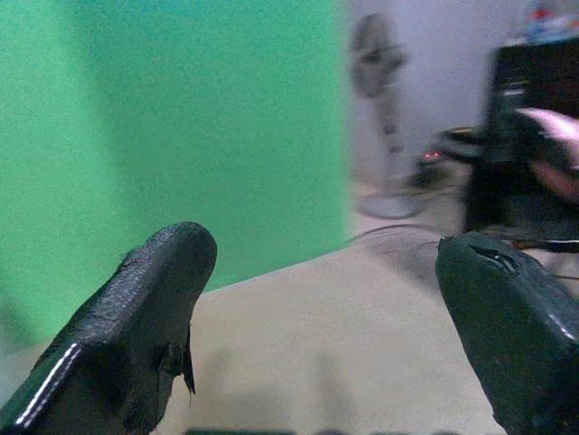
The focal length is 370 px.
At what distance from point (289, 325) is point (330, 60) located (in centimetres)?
24.7

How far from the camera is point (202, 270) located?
0.092 metres

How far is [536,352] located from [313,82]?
0.320 m

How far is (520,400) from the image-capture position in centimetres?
6.7

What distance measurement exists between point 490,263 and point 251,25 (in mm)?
298

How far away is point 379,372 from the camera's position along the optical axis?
28.4 centimetres

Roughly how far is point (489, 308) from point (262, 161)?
299mm

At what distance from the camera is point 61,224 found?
0.313 m

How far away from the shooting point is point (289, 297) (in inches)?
14.92

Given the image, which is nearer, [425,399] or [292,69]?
[425,399]

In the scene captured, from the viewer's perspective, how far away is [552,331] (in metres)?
0.061

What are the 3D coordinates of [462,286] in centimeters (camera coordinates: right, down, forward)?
(4.0, 1.6, 8.7)

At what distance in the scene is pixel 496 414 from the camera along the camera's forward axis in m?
0.074

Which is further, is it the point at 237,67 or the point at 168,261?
the point at 237,67

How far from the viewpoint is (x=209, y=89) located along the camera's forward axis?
0.318 m

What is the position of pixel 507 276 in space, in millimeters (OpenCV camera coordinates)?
(42, 11, 72)

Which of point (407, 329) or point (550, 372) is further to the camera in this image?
point (407, 329)

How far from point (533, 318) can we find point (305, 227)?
340 millimetres

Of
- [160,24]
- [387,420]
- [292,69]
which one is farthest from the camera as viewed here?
[292,69]

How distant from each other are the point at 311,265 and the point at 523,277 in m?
0.361

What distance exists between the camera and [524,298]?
0.067 m

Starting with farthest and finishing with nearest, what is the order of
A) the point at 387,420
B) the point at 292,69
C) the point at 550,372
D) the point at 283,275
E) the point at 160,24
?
the point at 283,275, the point at 292,69, the point at 160,24, the point at 387,420, the point at 550,372

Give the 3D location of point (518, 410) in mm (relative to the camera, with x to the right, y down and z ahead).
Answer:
(41, 35, 68)
